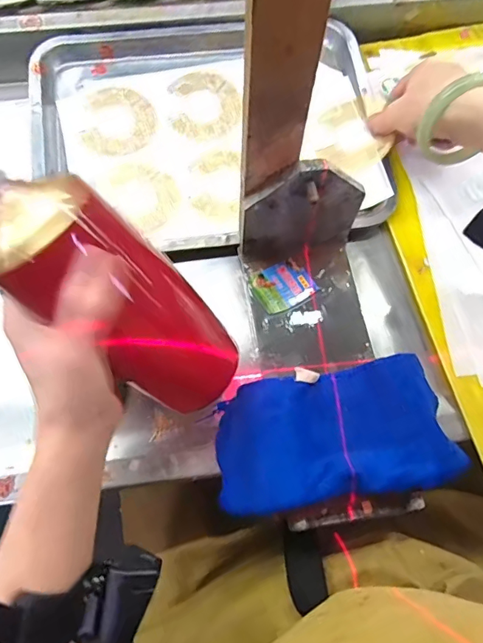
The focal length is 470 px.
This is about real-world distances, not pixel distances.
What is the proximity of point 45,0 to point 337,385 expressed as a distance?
52.1 cm

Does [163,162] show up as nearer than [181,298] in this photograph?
No

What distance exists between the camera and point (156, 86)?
1.676ft

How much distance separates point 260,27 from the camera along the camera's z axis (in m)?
0.23

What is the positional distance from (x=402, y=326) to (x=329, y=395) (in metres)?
0.12

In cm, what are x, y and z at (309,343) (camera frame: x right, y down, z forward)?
(6.0, 1.9, 41.7)

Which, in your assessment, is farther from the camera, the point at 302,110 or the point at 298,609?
the point at 298,609

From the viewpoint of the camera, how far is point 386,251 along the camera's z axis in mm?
462

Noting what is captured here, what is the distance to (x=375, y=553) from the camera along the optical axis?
15.45 inches

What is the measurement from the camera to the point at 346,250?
1.486 ft

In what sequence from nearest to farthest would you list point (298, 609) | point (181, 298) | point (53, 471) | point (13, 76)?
point (53, 471)
point (181, 298)
point (298, 609)
point (13, 76)

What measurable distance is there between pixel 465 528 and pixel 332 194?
332mm

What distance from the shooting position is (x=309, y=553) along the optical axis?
0.40 m

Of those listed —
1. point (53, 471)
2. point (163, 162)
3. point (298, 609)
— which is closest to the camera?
point (53, 471)

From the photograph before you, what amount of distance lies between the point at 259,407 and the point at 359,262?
0.606ft

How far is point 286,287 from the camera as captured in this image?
0.43 metres

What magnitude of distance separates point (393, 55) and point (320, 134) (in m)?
0.14

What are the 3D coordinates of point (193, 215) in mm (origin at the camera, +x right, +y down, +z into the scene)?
(-47, -103, 458)

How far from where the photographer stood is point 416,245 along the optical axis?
45.7 cm

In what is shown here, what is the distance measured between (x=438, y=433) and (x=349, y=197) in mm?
194

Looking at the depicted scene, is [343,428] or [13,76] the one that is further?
[13,76]

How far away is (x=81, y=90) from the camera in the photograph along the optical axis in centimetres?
49.7

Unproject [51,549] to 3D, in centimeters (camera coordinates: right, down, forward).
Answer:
(-11.3, 13.5, 27.9)
